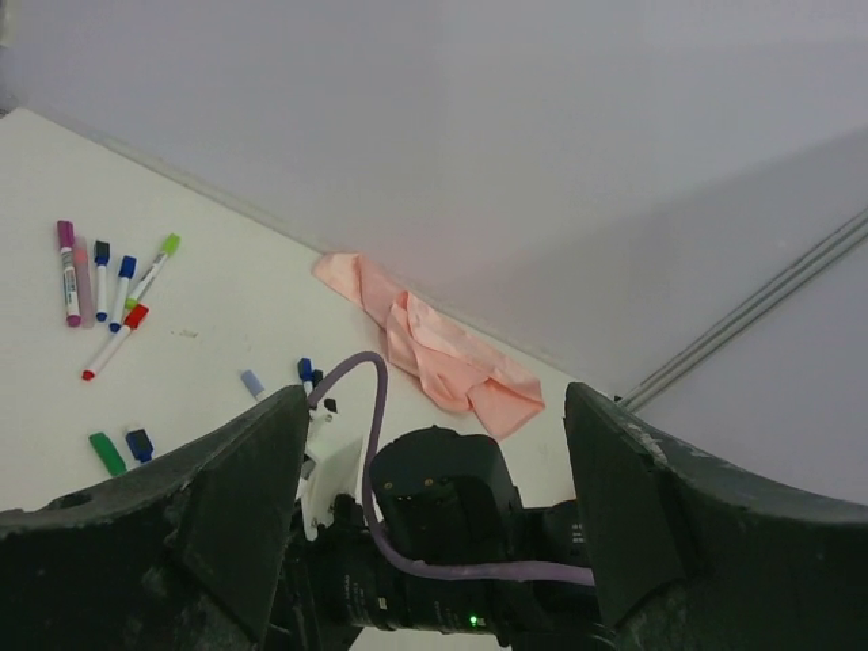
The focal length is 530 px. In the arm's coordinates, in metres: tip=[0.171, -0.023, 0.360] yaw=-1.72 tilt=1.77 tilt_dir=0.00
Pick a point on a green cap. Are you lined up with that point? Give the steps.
Green cap: pixel (101, 441)
Going straight down, the gripper lands: below the image
Offset right in the image: about -0.093 m
Offset up in the image: about 0.180 m
Image right, in the arm's axes = (cos(yaw), sin(yaw)) = (cos(-1.72), sin(-1.72)) = (-0.149, -0.989)
Image up, in the arm's axes = (-sin(yaw), cos(yaw)) = (0.989, -0.149)
Move = offset right * image right + offset up * image up = -0.093 * (-0.149, -0.989) + 0.180 * (0.989, -0.149) = (0.192, 0.065) m
Target = tip + move = (0.171, -0.023) + (0.192, 0.065) = (0.363, 0.042) m
Distance to move = sqrt(0.192^2 + 0.065^2) = 0.203 m
Lined up (within 0.02 m)? 0.203 >= 0.02, so no
